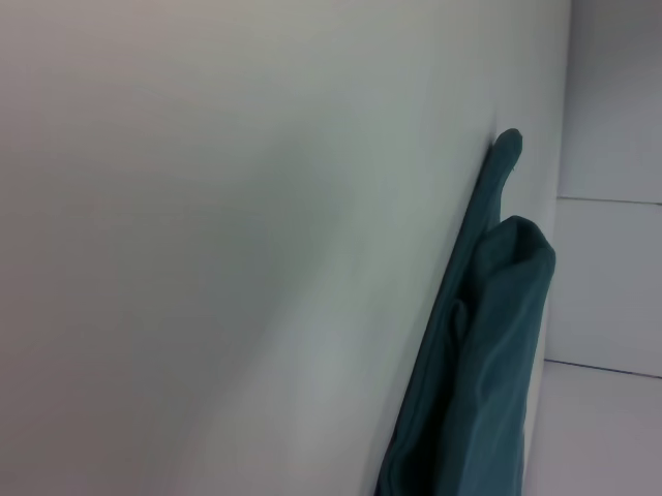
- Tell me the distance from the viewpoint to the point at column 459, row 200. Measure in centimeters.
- ~29.6 centimeters.
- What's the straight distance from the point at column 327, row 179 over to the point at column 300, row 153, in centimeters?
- ~1.7 centimeters.
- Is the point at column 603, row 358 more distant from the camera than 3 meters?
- No.
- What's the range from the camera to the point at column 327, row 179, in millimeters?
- ~147 millimeters.
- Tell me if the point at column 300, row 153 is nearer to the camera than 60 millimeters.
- No.
